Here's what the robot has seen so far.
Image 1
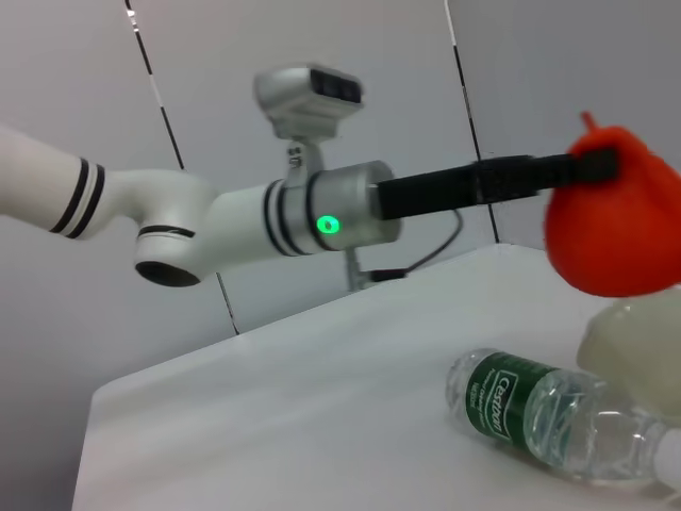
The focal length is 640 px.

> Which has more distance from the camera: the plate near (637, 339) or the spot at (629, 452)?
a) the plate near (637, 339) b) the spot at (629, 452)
a
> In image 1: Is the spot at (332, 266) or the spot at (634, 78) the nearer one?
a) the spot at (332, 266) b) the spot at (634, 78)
b
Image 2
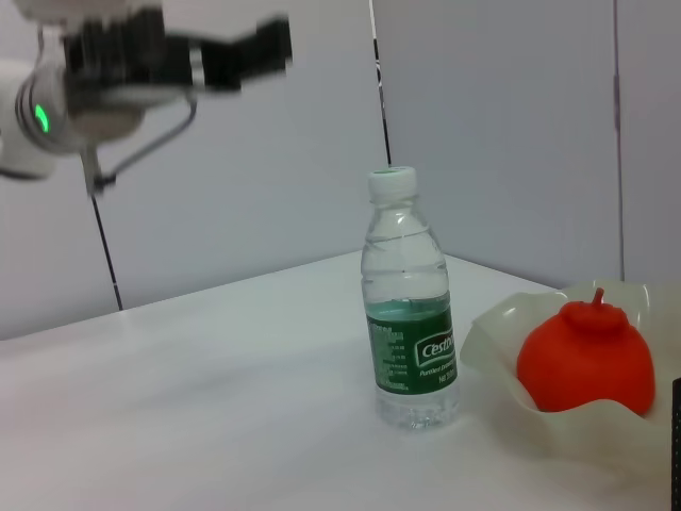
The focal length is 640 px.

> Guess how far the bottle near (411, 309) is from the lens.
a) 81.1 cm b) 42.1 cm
b
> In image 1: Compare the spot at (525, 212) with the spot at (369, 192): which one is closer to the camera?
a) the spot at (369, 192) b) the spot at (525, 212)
a
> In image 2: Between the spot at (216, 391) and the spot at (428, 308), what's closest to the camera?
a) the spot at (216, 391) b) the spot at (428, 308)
b
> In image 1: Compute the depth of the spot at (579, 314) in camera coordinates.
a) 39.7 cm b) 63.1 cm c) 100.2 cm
b
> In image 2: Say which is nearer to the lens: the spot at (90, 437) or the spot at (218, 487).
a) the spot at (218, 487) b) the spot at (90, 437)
a
